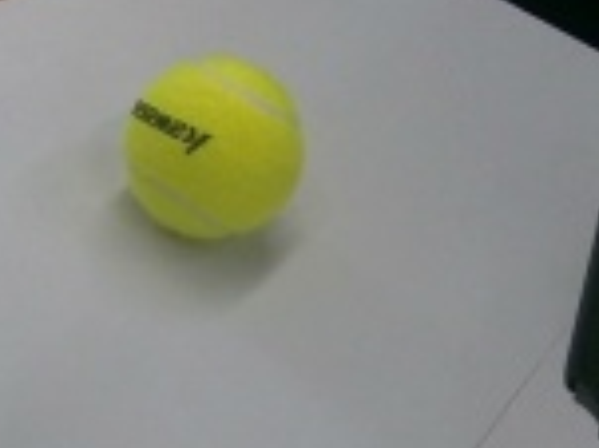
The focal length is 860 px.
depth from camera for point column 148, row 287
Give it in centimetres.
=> 30.7 cm.
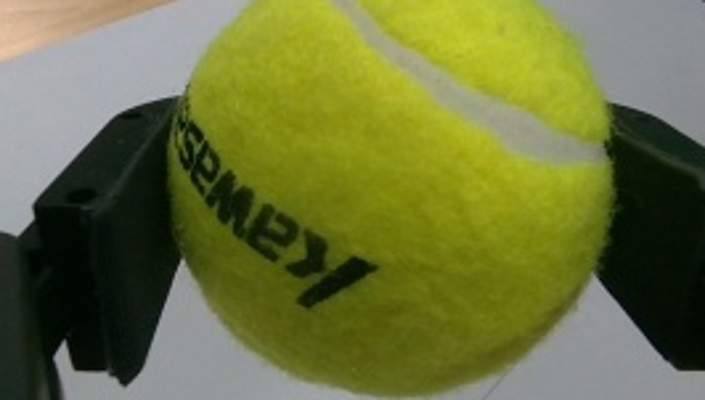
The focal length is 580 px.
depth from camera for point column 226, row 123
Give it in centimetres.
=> 7.9 cm.
